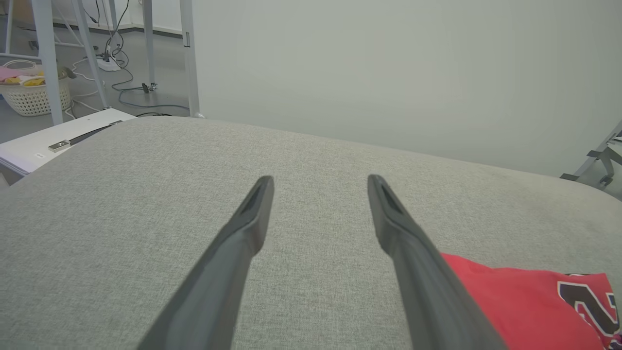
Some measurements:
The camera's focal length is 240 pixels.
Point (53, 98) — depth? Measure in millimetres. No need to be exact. 792 millimetres
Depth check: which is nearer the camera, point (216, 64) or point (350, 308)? Point (350, 308)
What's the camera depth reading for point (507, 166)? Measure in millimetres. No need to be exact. 708 millimetres
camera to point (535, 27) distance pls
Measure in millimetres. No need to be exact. 501 millimetres
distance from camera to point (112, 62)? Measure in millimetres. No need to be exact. 1565 millimetres
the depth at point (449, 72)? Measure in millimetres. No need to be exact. 571 millimetres
